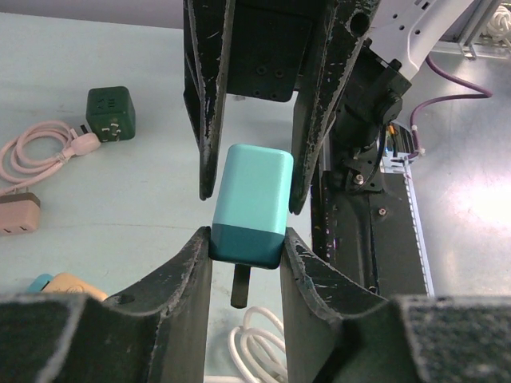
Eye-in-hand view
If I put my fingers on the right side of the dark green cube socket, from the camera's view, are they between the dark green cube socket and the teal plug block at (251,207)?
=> Yes.
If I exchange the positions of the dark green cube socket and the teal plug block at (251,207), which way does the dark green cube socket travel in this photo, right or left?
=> Right.
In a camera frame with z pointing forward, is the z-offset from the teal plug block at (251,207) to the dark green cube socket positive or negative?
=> Positive.
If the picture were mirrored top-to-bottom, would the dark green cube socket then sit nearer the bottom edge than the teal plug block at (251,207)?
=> Yes.
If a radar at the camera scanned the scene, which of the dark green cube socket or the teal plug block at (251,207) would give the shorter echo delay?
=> The teal plug block.
